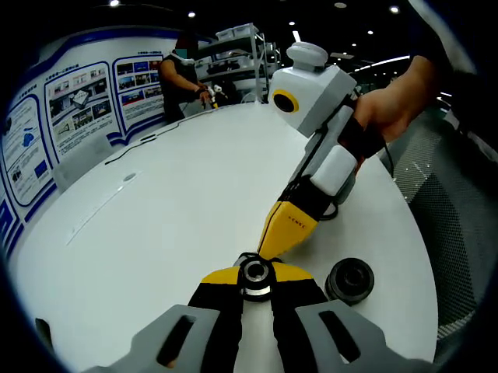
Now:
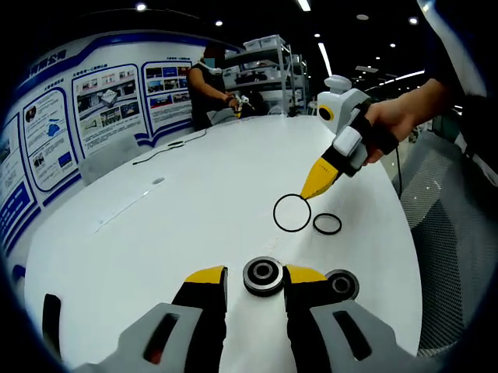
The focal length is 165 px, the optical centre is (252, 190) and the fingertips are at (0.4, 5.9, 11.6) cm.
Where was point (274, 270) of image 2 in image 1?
[269, 269]
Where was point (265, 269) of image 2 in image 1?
[258, 268]
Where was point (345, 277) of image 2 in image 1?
[357, 267]
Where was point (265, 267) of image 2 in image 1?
[258, 266]
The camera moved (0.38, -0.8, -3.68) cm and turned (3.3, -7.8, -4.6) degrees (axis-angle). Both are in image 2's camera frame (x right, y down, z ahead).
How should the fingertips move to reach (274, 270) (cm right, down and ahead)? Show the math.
Same point in image 1: (269, 269)
Lens distortion: too large to triangulate
Depth ~ 15.1 cm
Right of the camera ~ 2.2 cm
Down from the camera ~ 8.1 cm
Offset = (right, down, depth) - fingertips = (2.2, 8.1, 15.1) - (0.4, 5.9, 11.6) = (1.8, 2.2, 3.5) cm
Between the fingers? no
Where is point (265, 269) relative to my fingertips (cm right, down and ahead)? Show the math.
Same point in image 1: (258, 268)
Lens distortion: small
Corrected for the turn = (258, 268) rotated by (-3.3, 7.8, 4.6) degrees = (274, 282)
Shift in y = 282 - 269 = 13 px
Pixels from centre = 282 - 190 = 92 px
Depth = (focal length * move down - pixels from centre * move ahead) / shift = (165 * (-0.8) - 92 * (-3.68)) / 13 = (-132 - (-338.56)) / 13 = 206.56 / 13 = 15.9 cm
Right of the camera ~ 1.3 cm
Down from the camera ~ 8.3 cm
Offset = (right, down, depth) - fingertips = (1.3, 8.3, 15.9) - (0.4, 5.9, 11.6) = (0.9, 2.4, 4.3) cm
Between the fingers? no
